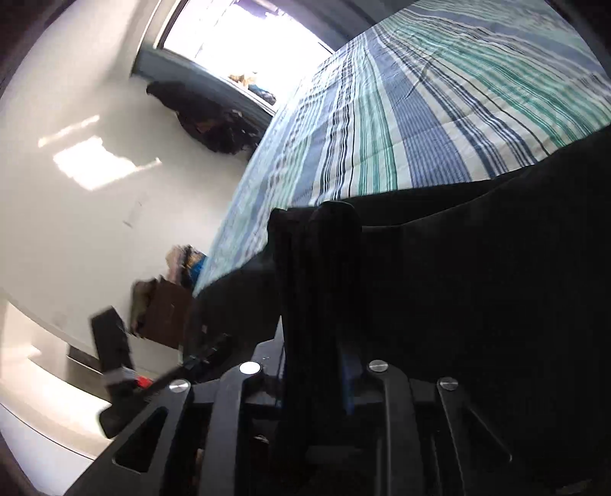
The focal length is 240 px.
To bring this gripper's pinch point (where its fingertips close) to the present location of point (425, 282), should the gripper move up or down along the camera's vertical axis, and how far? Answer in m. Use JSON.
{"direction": "up", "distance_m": 0.025}

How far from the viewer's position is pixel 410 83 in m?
0.279

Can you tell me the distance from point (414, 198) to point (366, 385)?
0.129 m

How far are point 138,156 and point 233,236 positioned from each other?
2027 mm

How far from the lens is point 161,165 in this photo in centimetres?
181.6

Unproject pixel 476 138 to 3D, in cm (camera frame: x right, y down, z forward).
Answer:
(15.0, -11.1, 14.8)

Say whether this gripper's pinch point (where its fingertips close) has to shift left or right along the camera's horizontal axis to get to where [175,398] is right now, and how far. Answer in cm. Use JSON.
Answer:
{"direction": "left", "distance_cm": 4.7}

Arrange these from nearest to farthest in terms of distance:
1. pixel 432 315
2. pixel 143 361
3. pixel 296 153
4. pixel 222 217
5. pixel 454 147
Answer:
pixel 432 315, pixel 454 147, pixel 296 153, pixel 143 361, pixel 222 217

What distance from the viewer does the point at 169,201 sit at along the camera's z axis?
1.834 meters

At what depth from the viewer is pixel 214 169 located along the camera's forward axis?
2247 millimetres

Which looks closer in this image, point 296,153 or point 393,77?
point 393,77

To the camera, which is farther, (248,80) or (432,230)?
(248,80)

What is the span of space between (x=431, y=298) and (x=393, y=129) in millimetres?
238

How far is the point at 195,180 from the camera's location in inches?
81.45

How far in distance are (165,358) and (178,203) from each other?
137.5 centimetres

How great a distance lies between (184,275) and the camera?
1.487 meters

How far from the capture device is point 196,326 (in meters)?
0.345

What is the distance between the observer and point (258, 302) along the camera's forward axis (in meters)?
0.263

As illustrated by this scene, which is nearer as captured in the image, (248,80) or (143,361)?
(143,361)

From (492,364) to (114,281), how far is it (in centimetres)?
204.4

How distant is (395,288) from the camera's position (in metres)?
0.137

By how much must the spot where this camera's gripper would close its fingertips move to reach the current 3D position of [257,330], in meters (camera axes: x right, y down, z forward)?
(-0.058, 0.039, 0.121)

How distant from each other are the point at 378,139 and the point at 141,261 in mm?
1940

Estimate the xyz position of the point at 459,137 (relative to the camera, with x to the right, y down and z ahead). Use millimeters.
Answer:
(142, -117, 164)

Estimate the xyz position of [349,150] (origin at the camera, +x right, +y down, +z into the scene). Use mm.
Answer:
(61, -165, 315)

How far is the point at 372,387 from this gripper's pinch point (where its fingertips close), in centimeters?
6.3

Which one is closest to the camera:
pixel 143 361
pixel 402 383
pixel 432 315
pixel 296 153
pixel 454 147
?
pixel 402 383
